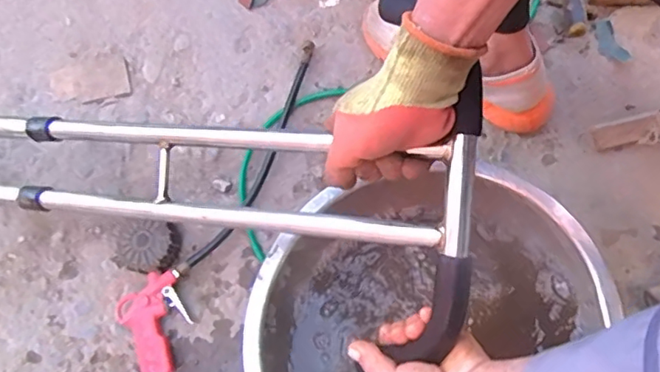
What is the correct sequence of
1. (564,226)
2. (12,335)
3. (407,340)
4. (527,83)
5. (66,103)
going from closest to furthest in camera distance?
(407,340) < (564,226) < (527,83) < (12,335) < (66,103)

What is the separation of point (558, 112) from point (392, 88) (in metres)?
0.382

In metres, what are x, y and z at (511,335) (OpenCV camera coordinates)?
(0.192, 0.158, 0.575)

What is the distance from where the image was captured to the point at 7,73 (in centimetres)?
84.3

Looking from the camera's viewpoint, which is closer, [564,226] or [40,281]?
[564,226]

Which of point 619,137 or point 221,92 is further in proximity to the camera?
point 221,92

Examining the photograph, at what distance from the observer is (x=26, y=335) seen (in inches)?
28.23

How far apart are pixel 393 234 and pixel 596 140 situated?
35.5 cm

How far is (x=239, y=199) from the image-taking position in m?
0.735

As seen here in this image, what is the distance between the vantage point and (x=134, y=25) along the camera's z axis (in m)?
0.846

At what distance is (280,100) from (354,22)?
156 mm

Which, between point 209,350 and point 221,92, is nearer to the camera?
point 209,350

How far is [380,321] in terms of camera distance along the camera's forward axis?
1.996 feet

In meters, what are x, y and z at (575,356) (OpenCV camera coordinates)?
(0.165, 0.115, 0.361)

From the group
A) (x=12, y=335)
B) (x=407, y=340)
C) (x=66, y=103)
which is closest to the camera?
(x=407, y=340)

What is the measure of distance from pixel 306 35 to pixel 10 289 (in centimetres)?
49.8

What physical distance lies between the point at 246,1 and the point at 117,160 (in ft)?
0.940

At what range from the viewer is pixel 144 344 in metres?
0.673

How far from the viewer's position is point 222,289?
70.2 cm

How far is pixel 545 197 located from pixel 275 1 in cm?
48.5

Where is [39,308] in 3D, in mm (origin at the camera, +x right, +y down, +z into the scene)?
(-348, 147, 725)

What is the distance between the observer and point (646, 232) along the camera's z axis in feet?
2.124

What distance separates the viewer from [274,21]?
81.4cm
